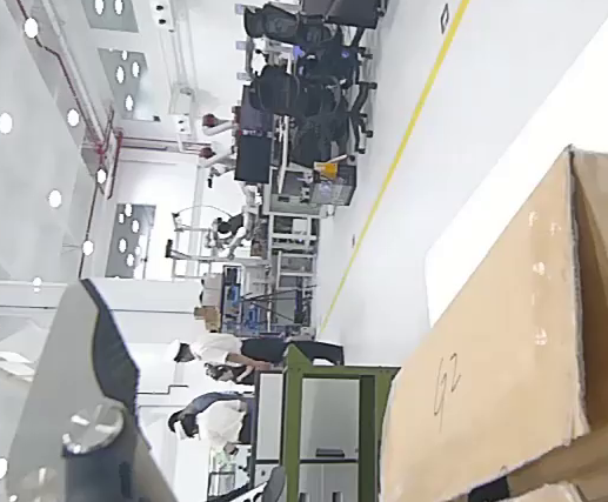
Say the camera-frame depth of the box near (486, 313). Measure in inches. About 10.9 inches from the camera.
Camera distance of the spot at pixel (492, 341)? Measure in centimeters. It's roughly 26.3 centimeters from the lens.
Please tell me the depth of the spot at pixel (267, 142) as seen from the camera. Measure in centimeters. Somewhere near 496.0 centimeters.
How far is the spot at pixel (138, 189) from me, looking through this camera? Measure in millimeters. Estimated at 6710 millimeters.
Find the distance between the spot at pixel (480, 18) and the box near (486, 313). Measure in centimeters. Roughly 261.0 centimeters in a straight line.
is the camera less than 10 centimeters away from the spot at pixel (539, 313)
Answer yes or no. No.
